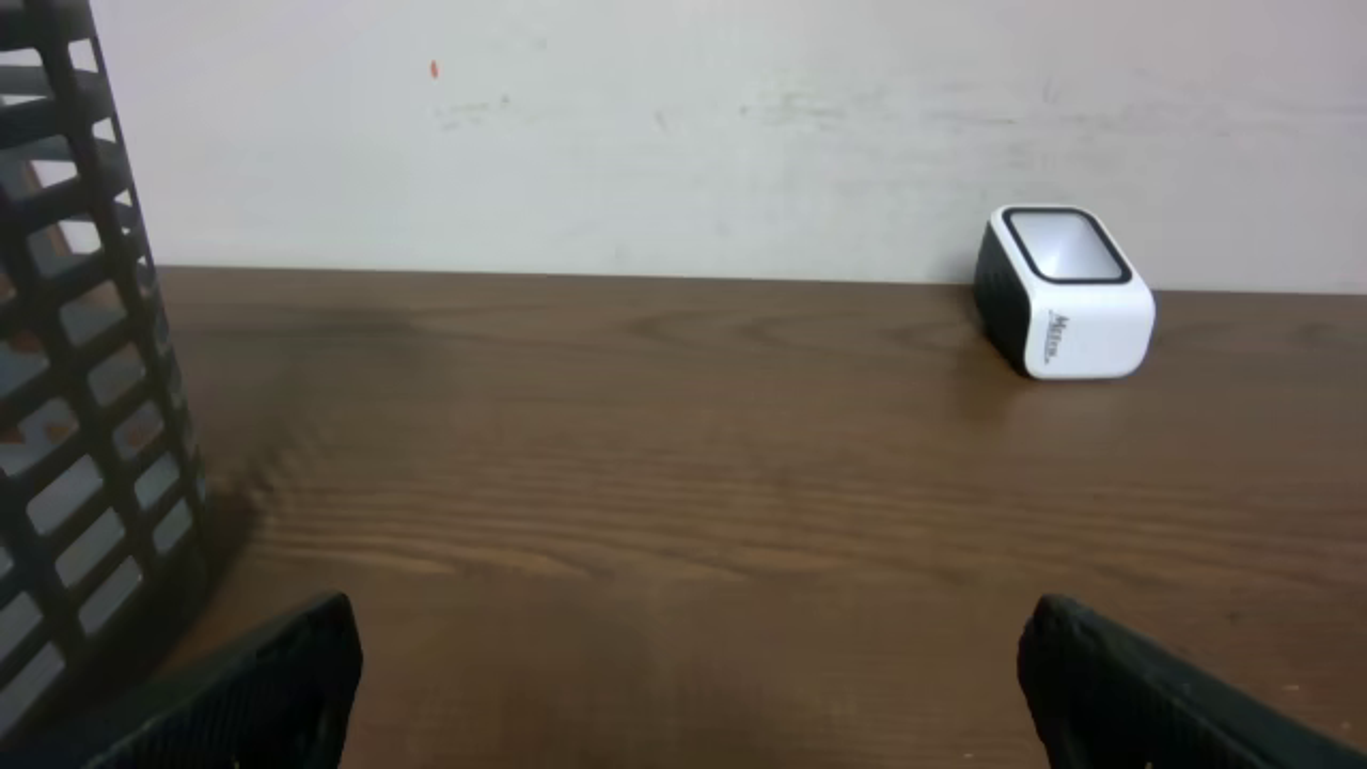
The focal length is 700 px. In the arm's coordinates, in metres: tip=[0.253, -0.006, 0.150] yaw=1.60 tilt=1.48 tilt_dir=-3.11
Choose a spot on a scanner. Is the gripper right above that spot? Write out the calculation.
Scanner: pixel (1062, 293)
Going straight down, the gripper lands: below the picture
Error right in the picture ~ 0.245 m
Error up in the picture ~ 0.354 m
Picture right, in the arm's axes = (cos(yaw), sin(yaw)) = (cos(1.60), sin(1.60)) = (-0.029, 1.000)
Picture up, in the arm's axes = (-sin(yaw), cos(yaw)) = (-1.000, -0.029)
Move = error right * picture right + error up * picture up = 0.245 * (-0.029, 1.000) + 0.354 * (-1.000, -0.029) = (-0.361, 0.235) m
Goal = tip + move = (0.253, -0.006) + (-0.361, 0.235) = (-0.108, 0.229) m
Distance to move = sqrt((-0.361)**2 + 0.235**2) = 0.431 m
Lined up (within 0.02 m)? 0.431 >= 0.02, so no
